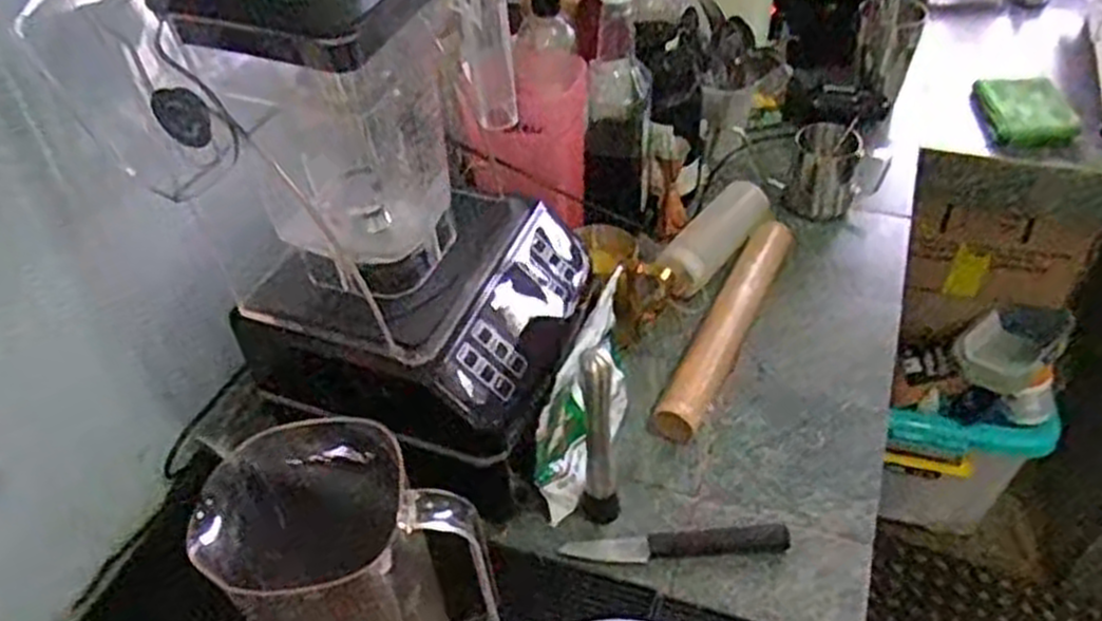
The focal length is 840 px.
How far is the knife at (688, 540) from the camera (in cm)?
70.0
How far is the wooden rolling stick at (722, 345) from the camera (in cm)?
85.1
